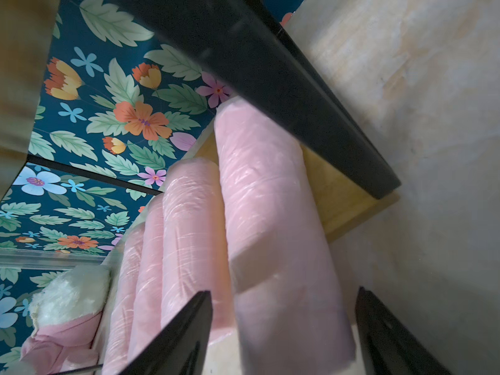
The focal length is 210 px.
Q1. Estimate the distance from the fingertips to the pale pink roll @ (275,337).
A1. 1.5 centimeters

